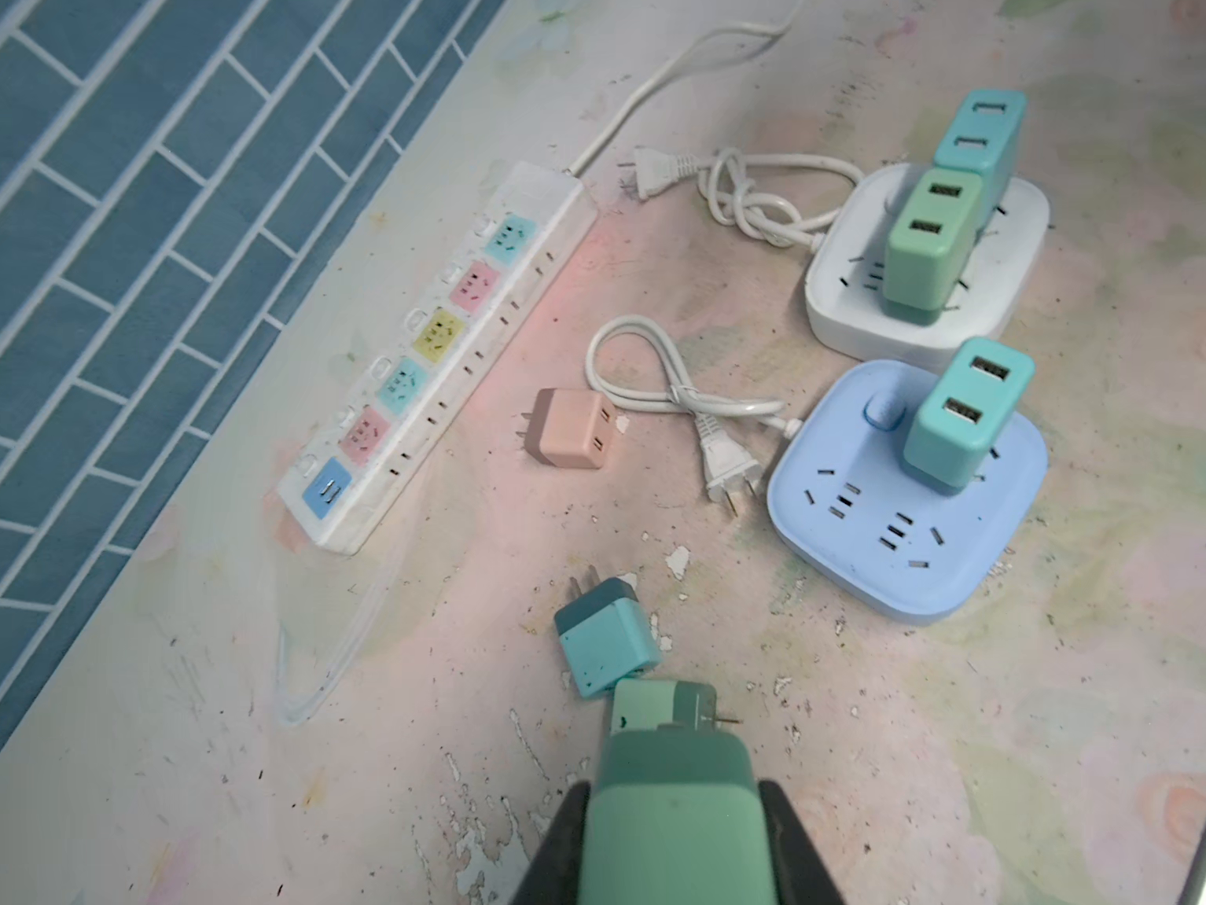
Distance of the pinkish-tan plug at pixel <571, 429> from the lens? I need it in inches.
12.1 inches
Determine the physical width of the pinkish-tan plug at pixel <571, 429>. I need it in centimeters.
5.2 centimeters
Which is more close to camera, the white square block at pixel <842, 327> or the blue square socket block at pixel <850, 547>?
The blue square socket block
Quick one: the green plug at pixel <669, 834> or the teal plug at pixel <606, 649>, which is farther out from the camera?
The teal plug
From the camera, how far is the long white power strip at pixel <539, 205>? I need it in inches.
14.8 inches
